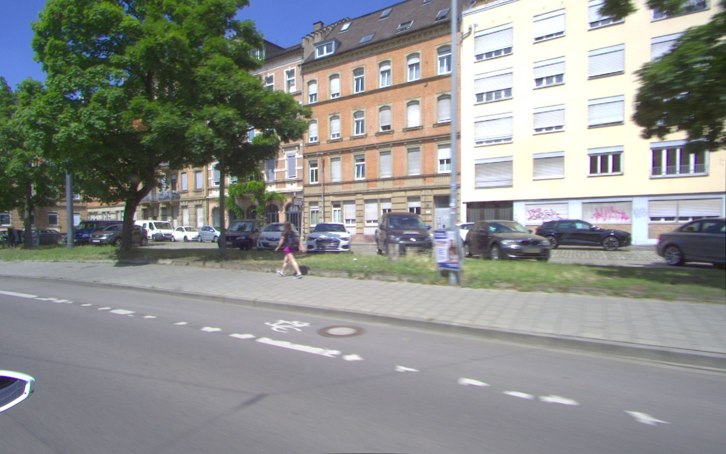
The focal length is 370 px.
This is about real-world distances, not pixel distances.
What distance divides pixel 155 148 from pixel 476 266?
12194 mm

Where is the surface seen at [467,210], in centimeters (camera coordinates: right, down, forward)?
(719, -154, 2567)

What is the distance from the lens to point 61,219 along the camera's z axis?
51451mm

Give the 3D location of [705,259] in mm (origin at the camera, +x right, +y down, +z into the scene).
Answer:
(9567, 679, 10371)

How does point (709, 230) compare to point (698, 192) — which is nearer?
point (709, 230)

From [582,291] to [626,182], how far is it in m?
17.6

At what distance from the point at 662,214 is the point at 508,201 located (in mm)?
7985

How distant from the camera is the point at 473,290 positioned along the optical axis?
8038 millimetres

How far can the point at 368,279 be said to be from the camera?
32.3 feet

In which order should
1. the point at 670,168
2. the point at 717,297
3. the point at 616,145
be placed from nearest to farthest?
the point at 717,297 → the point at 616,145 → the point at 670,168

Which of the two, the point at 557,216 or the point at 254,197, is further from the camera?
the point at 254,197

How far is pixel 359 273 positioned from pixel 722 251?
31.9 feet

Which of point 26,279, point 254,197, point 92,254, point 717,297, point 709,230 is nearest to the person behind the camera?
point 717,297

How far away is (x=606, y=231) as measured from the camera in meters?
18.2

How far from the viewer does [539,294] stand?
7.48 m

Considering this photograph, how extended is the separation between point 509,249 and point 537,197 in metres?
13.8

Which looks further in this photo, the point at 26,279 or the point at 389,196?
the point at 389,196

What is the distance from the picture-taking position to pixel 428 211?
26.9 meters

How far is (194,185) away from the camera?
40605 mm

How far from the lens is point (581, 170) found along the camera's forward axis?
22035 millimetres

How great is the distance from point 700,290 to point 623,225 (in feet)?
54.3

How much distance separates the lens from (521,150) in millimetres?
23689

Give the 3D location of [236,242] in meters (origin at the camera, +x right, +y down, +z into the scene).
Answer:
(-6.49, 0.40, 18.96)
